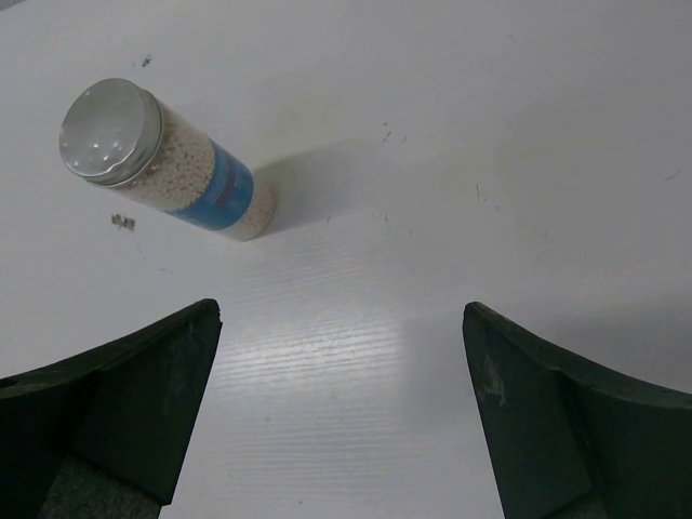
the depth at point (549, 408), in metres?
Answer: 0.079 m
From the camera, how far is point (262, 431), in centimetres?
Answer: 32.1 cm
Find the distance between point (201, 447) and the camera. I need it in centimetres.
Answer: 33.3 cm
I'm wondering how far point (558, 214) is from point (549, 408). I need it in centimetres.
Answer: 24.3 cm
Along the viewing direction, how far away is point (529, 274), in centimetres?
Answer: 29.0 cm
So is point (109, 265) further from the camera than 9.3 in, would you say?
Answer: Yes
